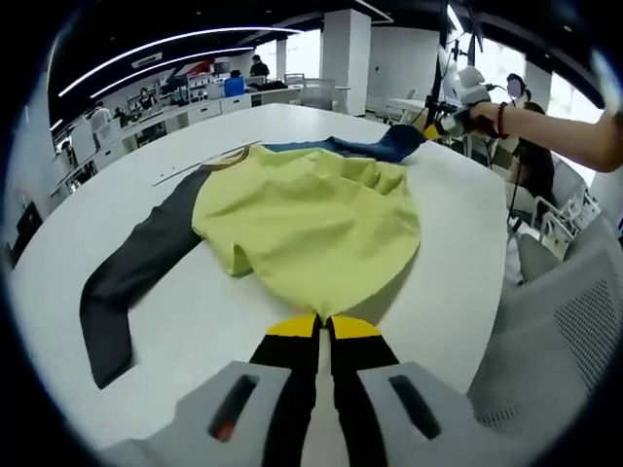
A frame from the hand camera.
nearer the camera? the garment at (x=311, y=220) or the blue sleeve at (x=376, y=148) The garment.
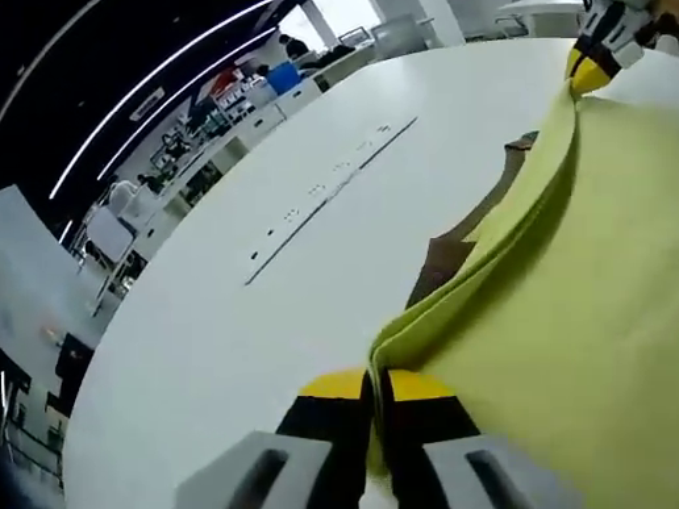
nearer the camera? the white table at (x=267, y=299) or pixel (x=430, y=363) Pixel (x=430, y=363).
